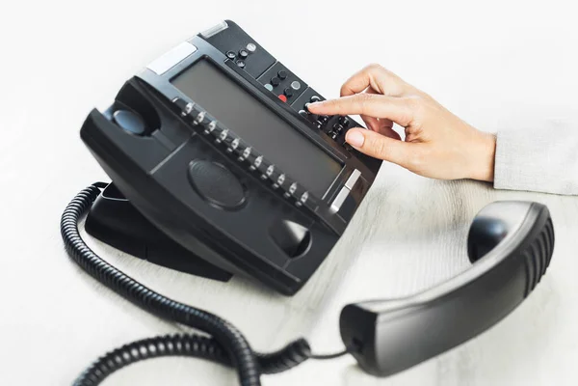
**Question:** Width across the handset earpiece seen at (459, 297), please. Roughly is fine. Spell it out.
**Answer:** four centimetres

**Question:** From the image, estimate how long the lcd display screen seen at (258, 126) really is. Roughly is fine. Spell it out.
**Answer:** sixteen centimetres

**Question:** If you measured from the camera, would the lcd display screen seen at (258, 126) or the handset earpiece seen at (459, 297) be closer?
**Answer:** the handset earpiece

